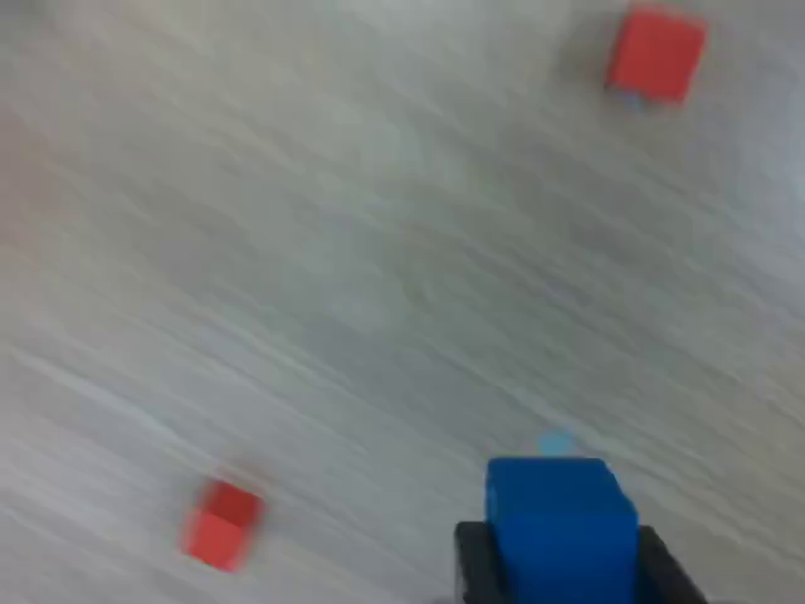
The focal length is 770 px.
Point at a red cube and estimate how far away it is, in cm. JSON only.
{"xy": [660, 43], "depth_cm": 25.6}
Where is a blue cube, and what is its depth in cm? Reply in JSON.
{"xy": [560, 515], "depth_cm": 14.1}
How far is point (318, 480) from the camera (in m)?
0.354
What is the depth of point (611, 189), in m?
0.298
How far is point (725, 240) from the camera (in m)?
0.299
